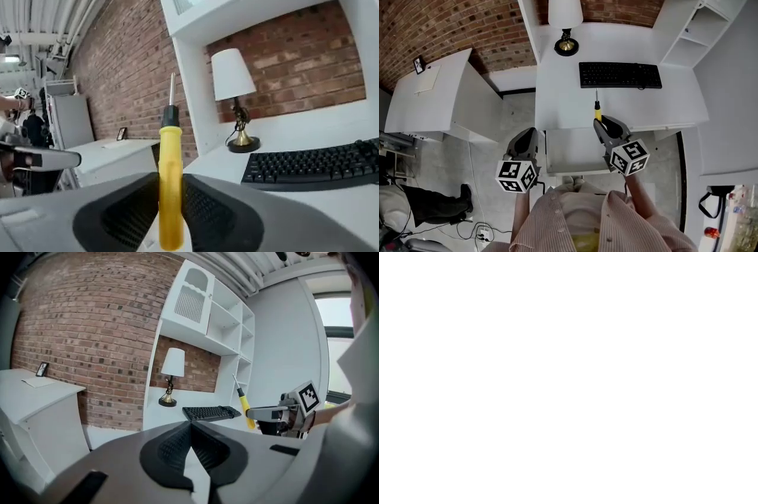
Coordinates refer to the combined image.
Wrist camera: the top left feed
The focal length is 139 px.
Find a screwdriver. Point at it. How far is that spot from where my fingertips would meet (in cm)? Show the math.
Where the fingertips would meet: pixel (164, 172), depth ≈ 10.7 cm
Screwdriver: pixel (170, 177), depth ≈ 10.4 cm
Ahead = object depth − fingertip depth = 10.4 − 10.7 = -0.3 cm
Right of the fingertips ≈ 0.5 cm
Down from the fingertips ≈ 0.3 cm
Total distance = √(ahead² + right² + down²) = √((-0.3)² + 0.5² + 0.3²) = 0.7 cm
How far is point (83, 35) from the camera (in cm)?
207.0
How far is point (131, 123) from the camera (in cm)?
138.1
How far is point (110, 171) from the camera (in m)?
0.777
